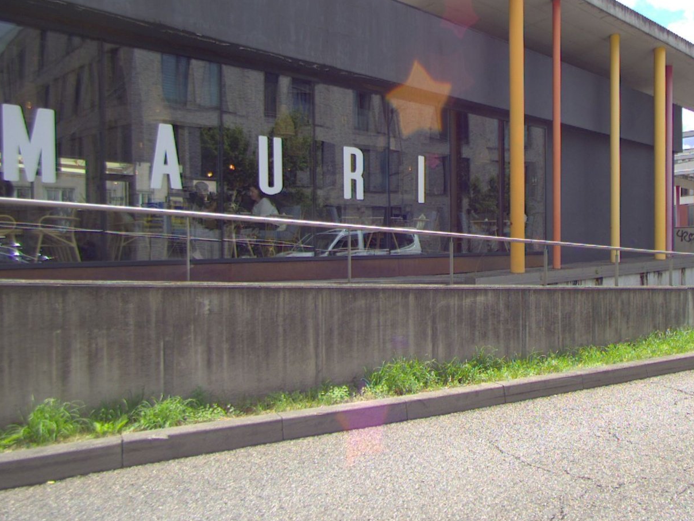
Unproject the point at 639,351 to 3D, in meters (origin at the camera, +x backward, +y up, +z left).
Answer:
(-6.32, -1.03, -3.44)

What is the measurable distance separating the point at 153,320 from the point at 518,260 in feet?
25.5

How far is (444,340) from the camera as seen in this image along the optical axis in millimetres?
5743

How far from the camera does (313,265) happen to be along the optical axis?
927 centimetres

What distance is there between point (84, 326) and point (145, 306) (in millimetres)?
420

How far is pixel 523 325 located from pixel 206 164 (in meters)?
13.7

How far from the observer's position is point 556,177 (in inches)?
518

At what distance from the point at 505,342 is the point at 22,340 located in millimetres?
4411

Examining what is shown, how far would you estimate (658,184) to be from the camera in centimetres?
1380

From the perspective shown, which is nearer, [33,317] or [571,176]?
[33,317]

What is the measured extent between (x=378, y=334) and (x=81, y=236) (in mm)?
8217

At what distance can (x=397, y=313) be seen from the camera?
5455 millimetres

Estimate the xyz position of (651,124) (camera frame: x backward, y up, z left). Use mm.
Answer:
(-13825, 3393, -7918)

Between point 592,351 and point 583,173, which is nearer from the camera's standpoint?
point 592,351

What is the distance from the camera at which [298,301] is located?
500 centimetres

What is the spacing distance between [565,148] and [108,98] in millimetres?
10009

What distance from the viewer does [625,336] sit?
7.19m

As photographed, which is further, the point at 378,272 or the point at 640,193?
the point at 640,193

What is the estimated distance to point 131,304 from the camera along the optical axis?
4.48 metres

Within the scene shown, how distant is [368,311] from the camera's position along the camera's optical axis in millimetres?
5335

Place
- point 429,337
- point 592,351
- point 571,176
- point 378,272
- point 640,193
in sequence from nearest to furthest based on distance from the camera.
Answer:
1. point 429,337
2. point 592,351
3. point 378,272
4. point 571,176
5. point 640,193

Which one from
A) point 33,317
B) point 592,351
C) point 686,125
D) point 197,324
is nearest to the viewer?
point 33,317

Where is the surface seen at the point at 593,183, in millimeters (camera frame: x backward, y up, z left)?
(-14090, 1938, -6450)
